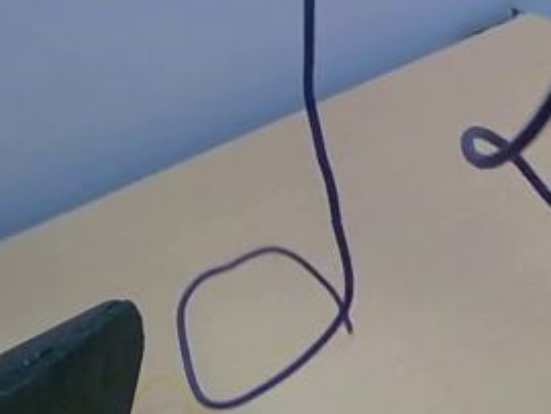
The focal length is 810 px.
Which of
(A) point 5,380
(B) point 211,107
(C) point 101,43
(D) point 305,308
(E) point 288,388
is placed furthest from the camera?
(B) point 211,107

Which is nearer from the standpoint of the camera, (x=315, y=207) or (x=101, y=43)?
(x=315, y=207)

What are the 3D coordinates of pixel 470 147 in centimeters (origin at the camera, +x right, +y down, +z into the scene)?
(15.2, -4.6, 61.8)

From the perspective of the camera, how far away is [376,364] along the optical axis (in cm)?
48.0

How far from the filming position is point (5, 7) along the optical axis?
2.231 ft

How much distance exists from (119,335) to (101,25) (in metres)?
0.609

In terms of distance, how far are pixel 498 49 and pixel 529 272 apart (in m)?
0.328

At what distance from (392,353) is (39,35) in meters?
0.411

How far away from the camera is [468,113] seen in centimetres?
68.3

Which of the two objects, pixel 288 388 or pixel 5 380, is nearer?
pixel 5 380

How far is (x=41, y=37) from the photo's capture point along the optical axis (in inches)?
27.58

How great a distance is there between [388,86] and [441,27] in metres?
0.127

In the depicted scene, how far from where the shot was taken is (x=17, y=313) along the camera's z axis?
62.9 centimetres

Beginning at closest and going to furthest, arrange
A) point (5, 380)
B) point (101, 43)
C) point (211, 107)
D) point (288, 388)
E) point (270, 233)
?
point (5, 380)
point (288, 388)
point (270, 233)
point (101, 43)
point (211, 107)

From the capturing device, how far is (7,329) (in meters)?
0.615

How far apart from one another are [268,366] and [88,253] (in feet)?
0.732

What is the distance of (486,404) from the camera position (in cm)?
43.2

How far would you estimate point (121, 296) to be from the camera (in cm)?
60.9

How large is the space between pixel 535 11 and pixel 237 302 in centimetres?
46.5

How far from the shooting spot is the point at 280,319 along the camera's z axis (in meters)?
0.538

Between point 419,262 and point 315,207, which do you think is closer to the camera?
point 419,262

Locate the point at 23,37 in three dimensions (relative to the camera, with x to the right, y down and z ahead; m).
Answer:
(-0.204, -0.139, 0.696)

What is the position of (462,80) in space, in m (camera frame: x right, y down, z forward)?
(0.173, -0.118, 0.734)
